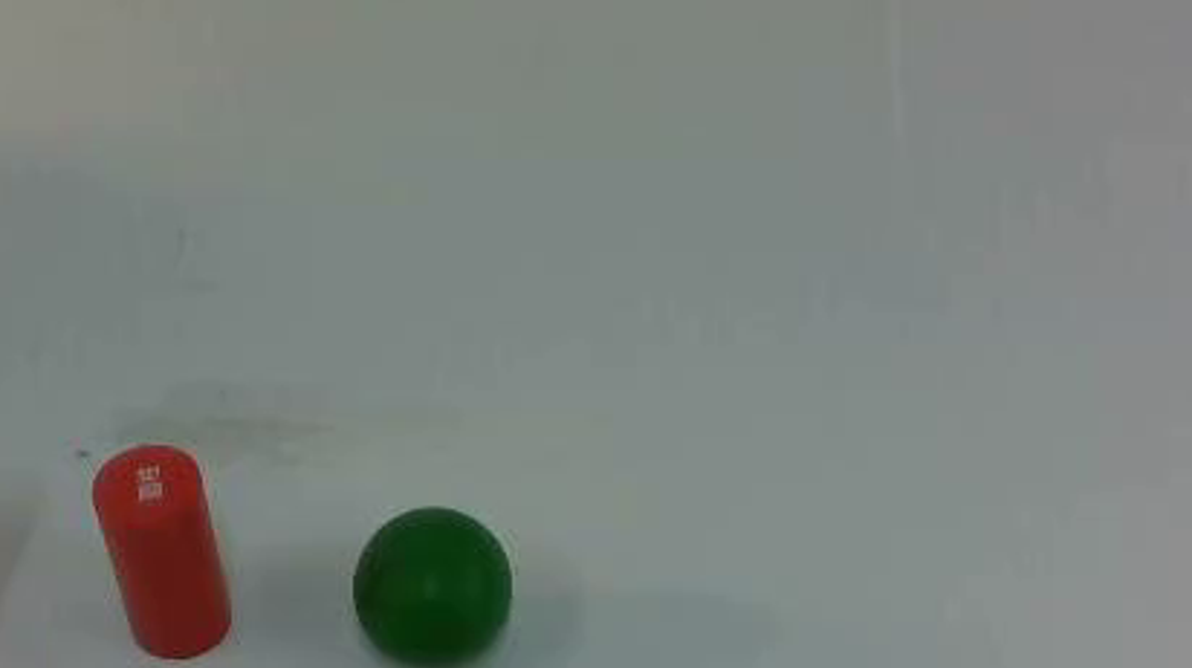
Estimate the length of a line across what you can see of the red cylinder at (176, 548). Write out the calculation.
True size: about 2.7 cm
Edges: (114, 564), (216, 539)
Size in pixels = sqrt((216 - 114)^2 + (564 - 539)^2) = 105 px
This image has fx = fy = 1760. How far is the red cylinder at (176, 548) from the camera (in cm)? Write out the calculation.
Depth = focal length * true size / size in pixels = 1760 * 2.7 / 105 = 45.3 cm
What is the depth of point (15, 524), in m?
0.53
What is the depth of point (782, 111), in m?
0.65
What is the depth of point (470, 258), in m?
0.60
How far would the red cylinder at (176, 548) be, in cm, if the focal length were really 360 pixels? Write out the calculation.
Depth = focal length * true size / size in pixels = 360 * 2.7 / 105 = 9.3 cm
